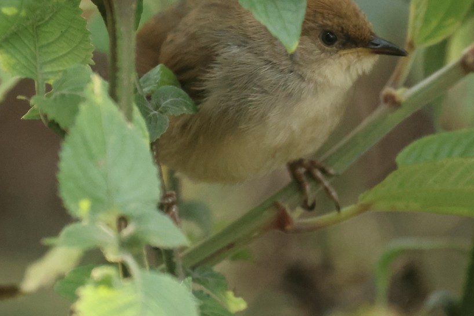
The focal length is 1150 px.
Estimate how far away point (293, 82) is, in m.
0.36
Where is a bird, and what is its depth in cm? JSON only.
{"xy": [258, 85], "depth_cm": 34.7}
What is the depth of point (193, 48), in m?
0.35
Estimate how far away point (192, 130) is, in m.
0.34
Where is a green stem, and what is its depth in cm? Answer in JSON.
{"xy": [340, 156], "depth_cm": 30.2}
